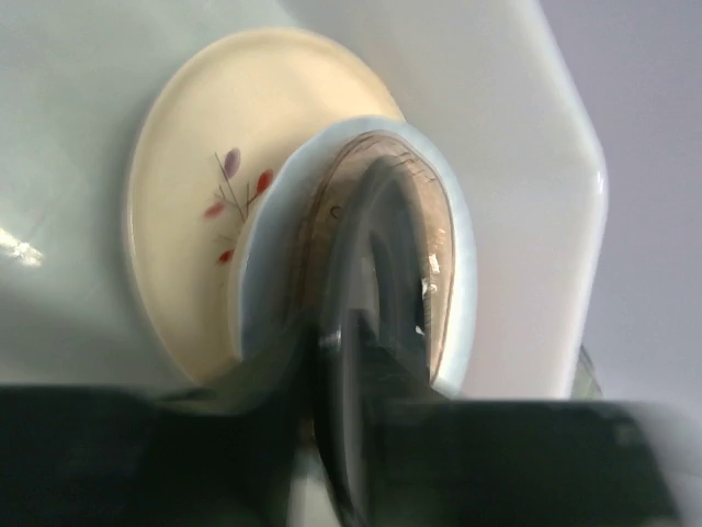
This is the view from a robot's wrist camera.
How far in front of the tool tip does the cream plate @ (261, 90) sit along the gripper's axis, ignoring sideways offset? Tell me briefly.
125 millimeters or so.

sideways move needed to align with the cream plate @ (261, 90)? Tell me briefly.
40 millimeters to the left, approximately.

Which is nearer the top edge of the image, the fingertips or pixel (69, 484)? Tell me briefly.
The fingertips are nearer the top of the image than pixel (69, 484).

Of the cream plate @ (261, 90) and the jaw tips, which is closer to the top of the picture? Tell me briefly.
The cream plate @ (261, 90) is closer to the top edge than the jaw tips.

